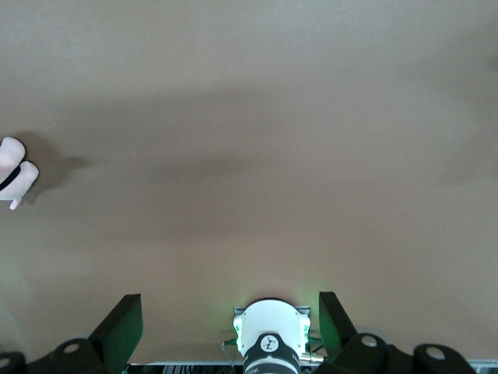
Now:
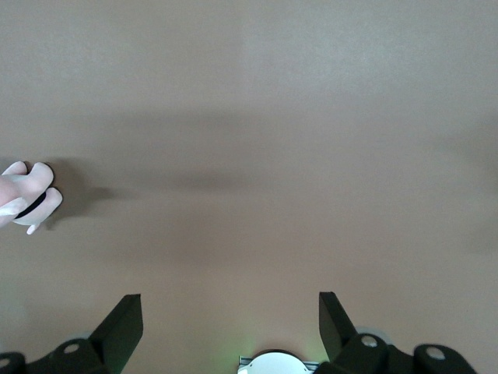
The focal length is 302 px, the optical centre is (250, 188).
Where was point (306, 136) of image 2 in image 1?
[269, 80]
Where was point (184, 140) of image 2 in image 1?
[147, 98]
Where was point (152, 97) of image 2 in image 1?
[107, 57]
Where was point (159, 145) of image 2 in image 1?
[123, 106]
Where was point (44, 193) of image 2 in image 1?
[18, 167]
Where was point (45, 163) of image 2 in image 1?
[14, 137]
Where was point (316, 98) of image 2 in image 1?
[273, 38]
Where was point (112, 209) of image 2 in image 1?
[89, 177]
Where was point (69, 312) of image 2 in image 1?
[68, 281]
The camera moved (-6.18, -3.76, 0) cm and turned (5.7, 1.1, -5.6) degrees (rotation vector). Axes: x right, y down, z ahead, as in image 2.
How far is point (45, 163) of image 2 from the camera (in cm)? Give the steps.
Match in image 1: (14, 137)
Lens distortion: small
Without the rotation = (14, 137) rotated by (-5.7, -1.1, 5.6) degrees = (13, 144)
Disparity in x = 13 − 45 = -32 px
Pixels from centre = 13 − 250 = -237 px
Depth = (focal length × move right − pixels from centre × move ahead) ÷ disparity = (302 × (-6.18) − (-237) × 0) ÷ (-32) = (-1866.36 − 0) ÷ (-32) = -1866.36 ÷ (-32) = 58.3 cm
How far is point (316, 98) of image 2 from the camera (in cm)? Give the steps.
Match in image 1: (273, 38)
Lens distortion: small
Without the rotation = (273, 38) rotated by (-5.7, -1.1, 5.6) degrees = (279, 76)
Disparity in x = 279 − 316 = -37 px
Pixels from centre = 279 − 250 = 29 px
Depth = (focal length × move right − pixels from centre × move ahead) ÷ disparity = (302 × (-6.18) − 29 × 0) ÷ (-37) = (-1866.36 − 0) ÷ (-37) = -1866.36 ÷ (-37) = 50.4 cm
